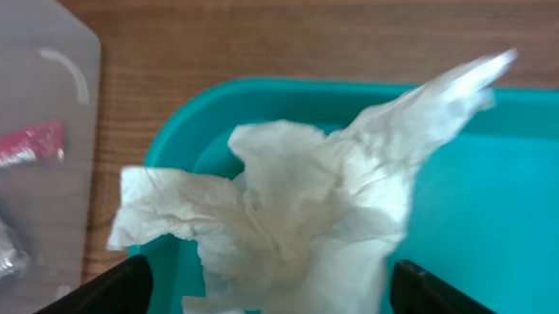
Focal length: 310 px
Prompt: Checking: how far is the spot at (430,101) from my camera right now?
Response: 95 millimeters

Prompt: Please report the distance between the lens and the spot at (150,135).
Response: 156 millimeters

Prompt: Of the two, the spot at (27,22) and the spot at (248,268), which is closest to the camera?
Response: the spot at (248,268)

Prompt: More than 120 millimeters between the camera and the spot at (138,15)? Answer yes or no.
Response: yes

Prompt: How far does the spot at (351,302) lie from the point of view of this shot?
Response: 97 millimeters

